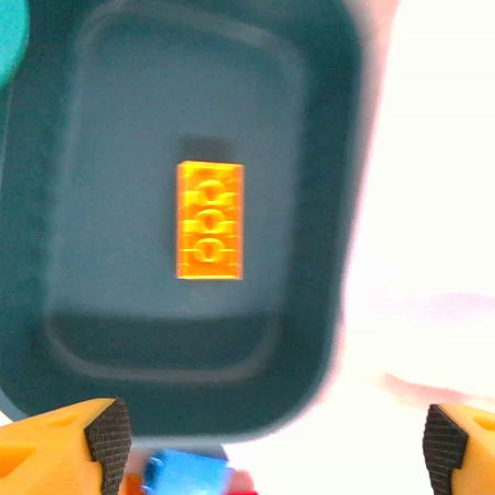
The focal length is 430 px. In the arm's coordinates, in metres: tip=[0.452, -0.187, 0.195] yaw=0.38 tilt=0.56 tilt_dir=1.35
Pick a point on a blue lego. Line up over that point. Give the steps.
Blue lego: pixel (185, 481)
Spot straight below the gripper: (178, 323)
Gap right in the picture: about 0.000 m
Gap up in the picture: about -0.083 m
Picture right, in the arm's axes = (cos(yaw), sin(yaw)) = (cos(0.38), sin(0.38)) = (0.929, 0.371)
Picture up, in the arm's axes = (-sin(yaw), cos(yaw)) = (-0.371, 0.929)
Move = gap right * picture right + gap up * picture up = 0.000 * (0.929, 0.371) + (-0.083) * (-0.371, 0.929) = (0.031, -0.077) m
New position = tip + move = (0.452, -0.187) + (0.031, -0.077) = (0.483, -0.264) m
Distance to move = sqrt(0.031^2 + (-0.077)^2) = 0.083 m
Already lined up (within 0.02 m)? 0.083 >= 0.02, so no
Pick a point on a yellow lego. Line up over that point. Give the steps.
Yellow lego: pixel (209, 186)
Spot straight below the gripper: (178, 323)
Gap right in the picture: about 0.013 m
Gap up in the picture: about 0.078 m
Picture right, in the arm's axes = (cos(yaw), sin(yaw)) = (cos(0.38), sin(0.38)) = (0.929, 0.371)
Picture up, in the arm's axes = (-sin(yaw), cos(yaw)) = (-0.371, 0.929)
Move = gap right * picture right + gap up * picture up = 0.013 * (0.929, 0.371) + 0.078 * (-0.371, 0.929) = (-0.017, 0.077) m
New position = tip + move = (0.452, -0.187) + (-0.017, 0.077) = (0.435, -0.110) m
Distance to move = sqrt((-0.017)^2 + 0.077^2) = 0.079 m
Already lined up (within 0.02 m)? 0.079 >= 0.02, so no
